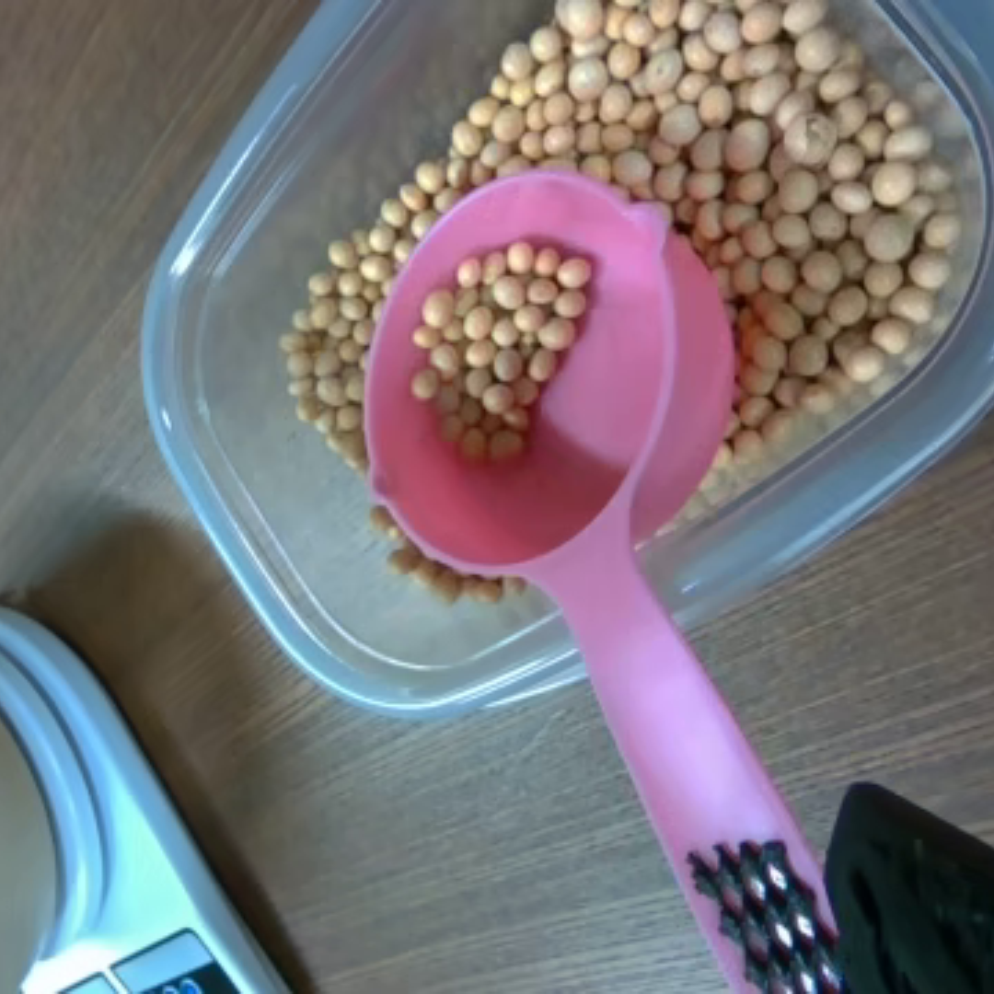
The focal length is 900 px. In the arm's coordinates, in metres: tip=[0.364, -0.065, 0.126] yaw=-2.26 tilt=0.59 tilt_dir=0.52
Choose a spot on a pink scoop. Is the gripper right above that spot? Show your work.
Pink scoop: at (539, 514)
Spot straight below the gripper: (594, 644)
Offset right in the image ≈ -0.025 m
Offset up in the image ≈ 0.010 m
Image right, in the arm's axes = (cos(yaw), sin(yaw)) = (cos(-2.26), sin(-2.26)) = (-0.636, -0.772)
Image up, in the arm's axes = (-sin(yaw), cos(yaw)) = (0.772, -0.636)
Move = offset right * image right + offset up * image up = -0.025 * (-0.636, -0.772) + 0.010 * (0.772, -0.636) = (0.024, 0.013) m
Goal = tip + move = (0.364, -0.065) + (0.024, 0.013) = (0.388, -0.052) m
Length of the move = sqrt(0.024^2 + 0.013^2) = 0.027 m
Lined up (within 0.02 m)? 0.027 >= 0.02, so no
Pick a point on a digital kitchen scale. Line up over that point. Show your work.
Digital kitchen scale: at (147, 937)
Spot straight below the gripper: (594, 644)
Offset right in the image ≈ -0.190 m
Offset up in the image ≈ -0.183 m
Image right, in the arm's axes = (cos(yaw), sin(yaw)) = (cos(-2.26), sin(-2.26)) = (-0.636, -0.772)
Image up, in the arm's axes = (-sin(yaw), cos(yaw)) = (0.772, -0.636)
Move = offset right * image right + offset up * image up = -0.190 * (-0.636, -0.772) + (-0.183) * (0.772, -0.636) = (-0.020, 0.263) m
Goal = tip + move = (0.364, -0.065) + (-0.020, 0.263) = (0.344, 0.198) m
Length of the move = sqrt((-0.020)^2 + 0.263^2) = 0.264 m
Lined up before the move (within 0.02 m)? 0.264 >= 0.02, so no
